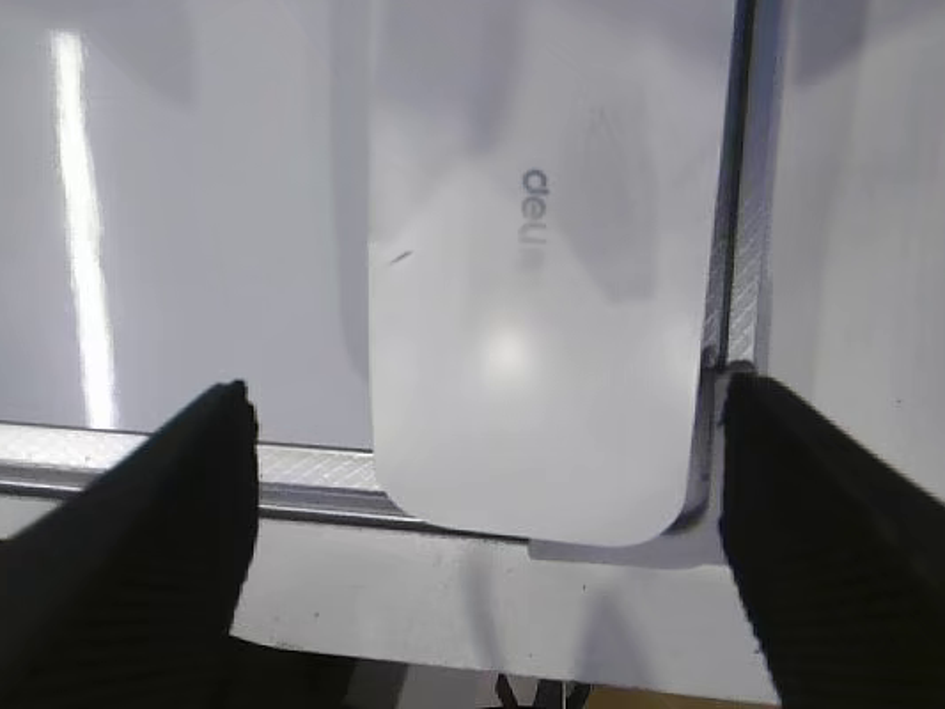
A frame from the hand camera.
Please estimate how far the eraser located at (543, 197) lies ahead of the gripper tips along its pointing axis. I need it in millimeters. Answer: Around 44 mm forward.
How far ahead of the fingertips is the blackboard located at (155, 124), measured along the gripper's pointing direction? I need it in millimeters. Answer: The blackboard located at (155, 124) is 97 mm ahead.
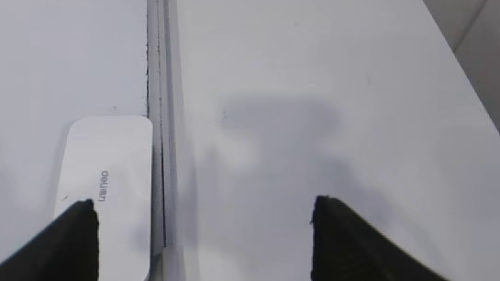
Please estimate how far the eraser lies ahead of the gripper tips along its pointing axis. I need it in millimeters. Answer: Around 147 mm forward.
